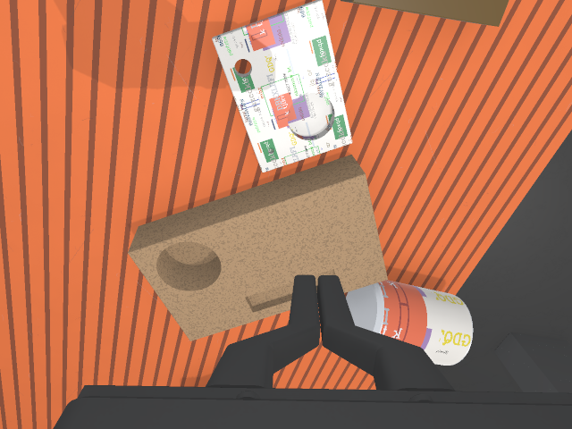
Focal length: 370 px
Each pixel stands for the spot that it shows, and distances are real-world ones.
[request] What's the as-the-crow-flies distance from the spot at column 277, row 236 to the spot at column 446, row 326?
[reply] 7.4 inches
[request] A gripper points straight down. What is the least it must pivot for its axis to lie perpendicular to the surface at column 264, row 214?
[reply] 0°
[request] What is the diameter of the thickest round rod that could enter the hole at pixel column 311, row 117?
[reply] 1.4 inches
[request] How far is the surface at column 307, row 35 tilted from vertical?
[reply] 90°
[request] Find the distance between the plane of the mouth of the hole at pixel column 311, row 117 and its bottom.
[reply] 0.4 inches
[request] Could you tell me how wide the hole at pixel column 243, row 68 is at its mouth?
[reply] 0.5 inches
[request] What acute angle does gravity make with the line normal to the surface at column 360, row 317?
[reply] 90°
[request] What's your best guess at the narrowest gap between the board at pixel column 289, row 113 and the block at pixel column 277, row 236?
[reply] 0.6 inches
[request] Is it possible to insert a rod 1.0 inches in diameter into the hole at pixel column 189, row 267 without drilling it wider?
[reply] yes
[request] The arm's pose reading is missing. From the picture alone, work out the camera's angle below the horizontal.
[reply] 58°
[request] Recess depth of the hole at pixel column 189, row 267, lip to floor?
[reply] 1.4 inches
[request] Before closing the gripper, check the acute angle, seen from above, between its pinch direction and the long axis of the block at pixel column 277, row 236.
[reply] 18°
